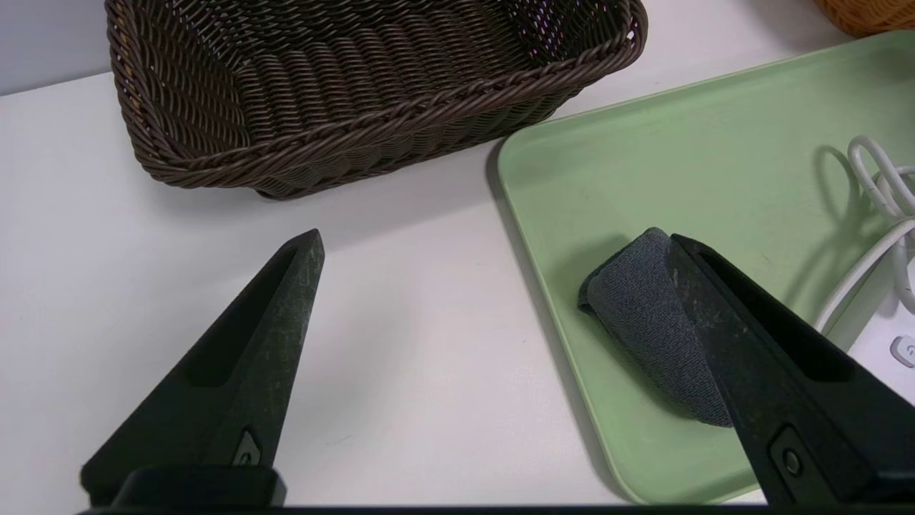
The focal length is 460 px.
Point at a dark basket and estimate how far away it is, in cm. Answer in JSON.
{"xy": [290, 97], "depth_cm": 35.7}
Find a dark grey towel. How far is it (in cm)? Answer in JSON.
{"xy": [627, 295], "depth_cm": 25.7}
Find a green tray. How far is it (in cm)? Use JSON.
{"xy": [706, 159], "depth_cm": 34.5}
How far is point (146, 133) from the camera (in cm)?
24.1
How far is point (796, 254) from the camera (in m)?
0.32
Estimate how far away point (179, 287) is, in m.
0.32
